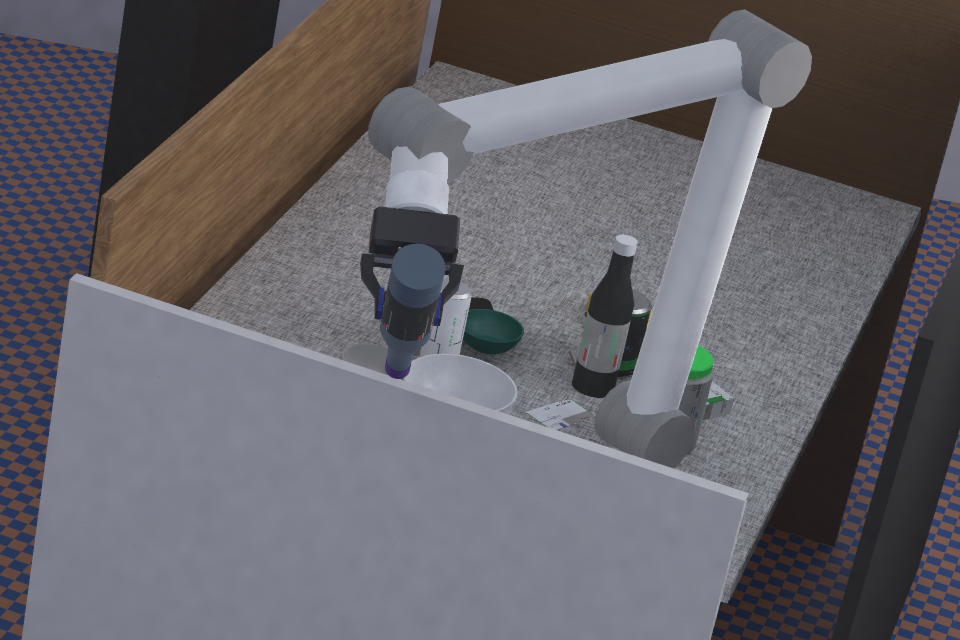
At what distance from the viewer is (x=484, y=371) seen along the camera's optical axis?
4067 millimetres

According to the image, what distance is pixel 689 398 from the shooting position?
400.4 cm

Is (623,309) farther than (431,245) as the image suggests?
Yes

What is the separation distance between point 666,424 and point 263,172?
2.925 feet

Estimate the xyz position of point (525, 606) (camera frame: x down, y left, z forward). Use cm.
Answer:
(34.9, -5.5, 367.9)

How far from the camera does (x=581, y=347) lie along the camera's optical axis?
13.598ft

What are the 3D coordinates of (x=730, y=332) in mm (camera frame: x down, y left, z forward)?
(18, -365, 4401)

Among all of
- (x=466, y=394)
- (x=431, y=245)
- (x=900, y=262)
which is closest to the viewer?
(x=431, y=245)

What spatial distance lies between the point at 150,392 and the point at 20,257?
1.93m

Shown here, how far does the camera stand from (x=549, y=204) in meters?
4.67

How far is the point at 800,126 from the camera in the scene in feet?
16.13

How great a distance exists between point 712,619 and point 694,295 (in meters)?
0.42

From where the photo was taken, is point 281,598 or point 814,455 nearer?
point 281,598

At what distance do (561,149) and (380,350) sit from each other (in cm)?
83.6

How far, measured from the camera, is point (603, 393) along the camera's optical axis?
4.16 metres

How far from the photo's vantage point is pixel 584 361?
13.587ft

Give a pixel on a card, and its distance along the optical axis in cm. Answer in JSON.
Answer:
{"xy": [561, 414], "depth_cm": 409.8}

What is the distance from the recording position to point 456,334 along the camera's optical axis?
4086mm
